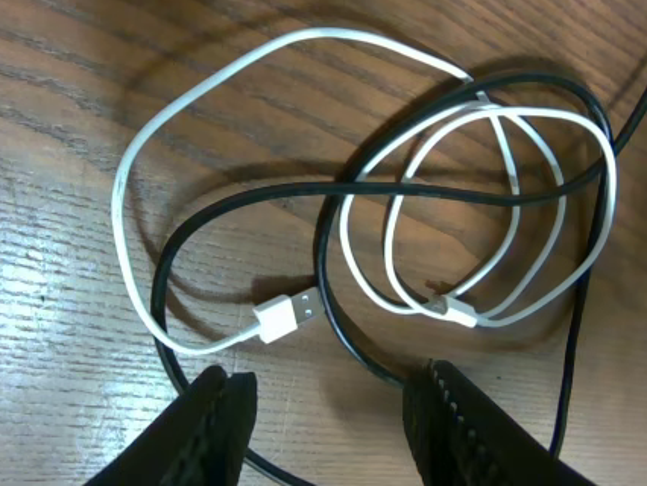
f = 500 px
distance from camera to the white USB plug? Answer in a sentence.
The camera is 180 millimeters from the white USB plug.
Relative to the gripper, how far over to the left or right is the white USB plug? Tell me briefly.
Around 12 millimeters left.
